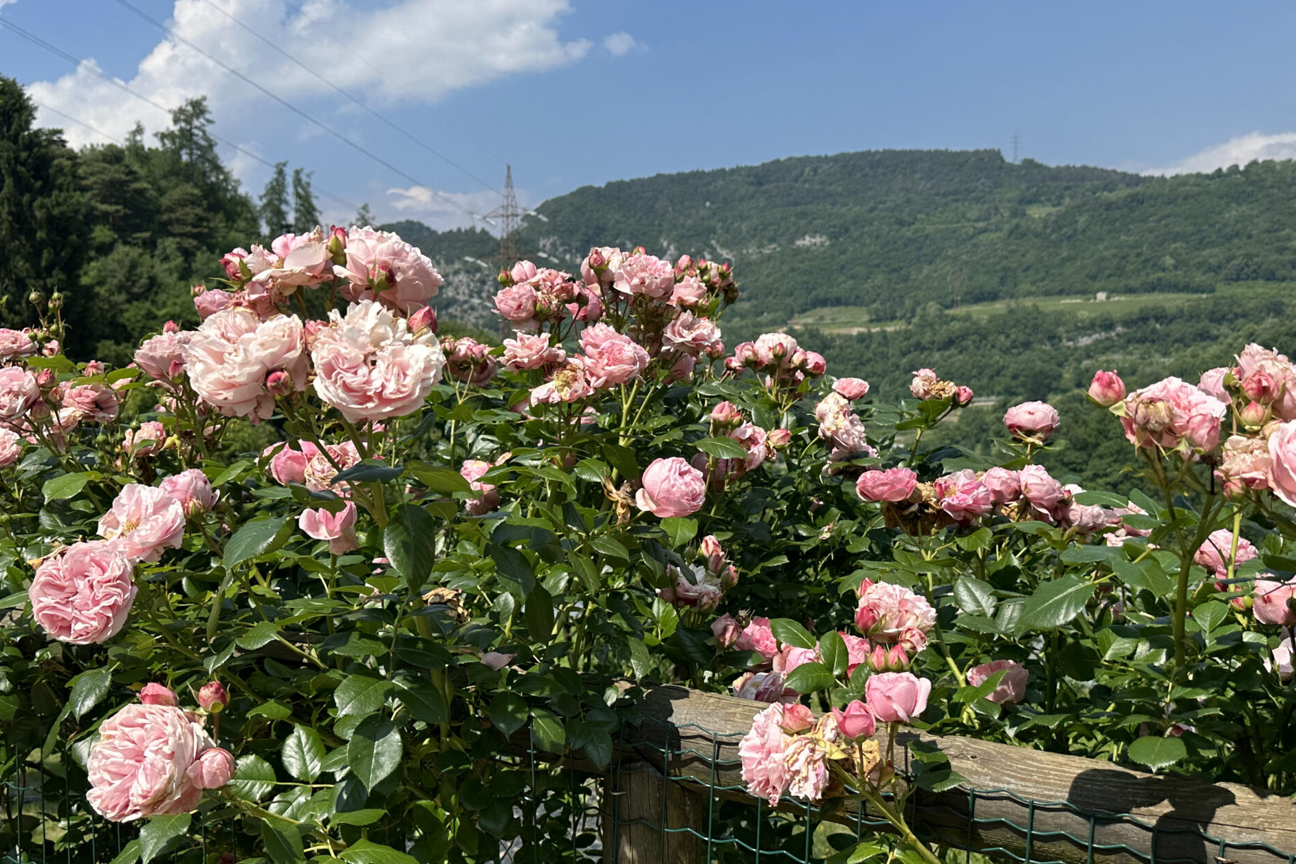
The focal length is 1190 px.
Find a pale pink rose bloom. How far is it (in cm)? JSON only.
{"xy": [375, 364], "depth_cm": 88.7}
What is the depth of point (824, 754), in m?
0.851
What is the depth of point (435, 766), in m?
1.074
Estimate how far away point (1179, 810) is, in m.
0.876
